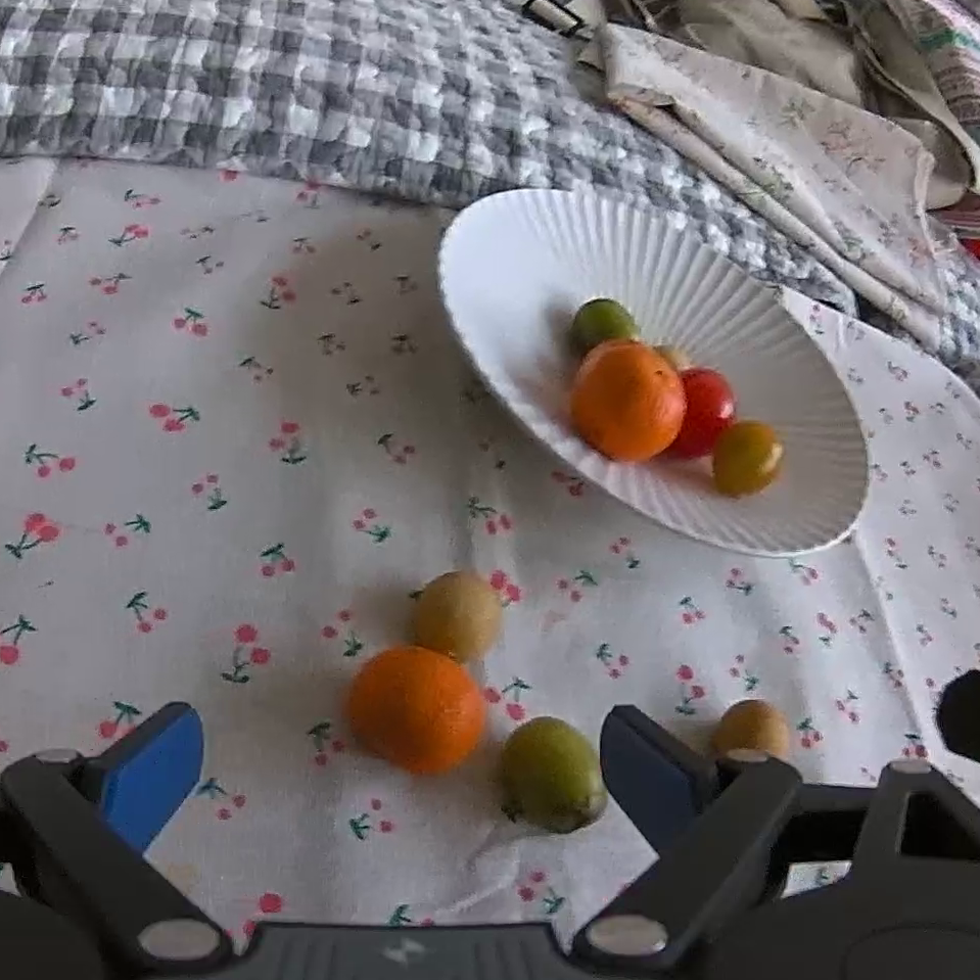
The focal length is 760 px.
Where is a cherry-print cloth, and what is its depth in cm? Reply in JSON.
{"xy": [2, 421], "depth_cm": 23.8}
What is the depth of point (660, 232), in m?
0.367
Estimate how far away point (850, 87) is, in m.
0.527
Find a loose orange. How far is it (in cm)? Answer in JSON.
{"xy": [417, 708], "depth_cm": 19.2}
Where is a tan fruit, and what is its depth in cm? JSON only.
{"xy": [459, 614], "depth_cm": 22.4}
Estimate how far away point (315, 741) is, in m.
0.211
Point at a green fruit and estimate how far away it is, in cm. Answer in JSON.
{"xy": [550, 773], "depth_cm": 20.4}
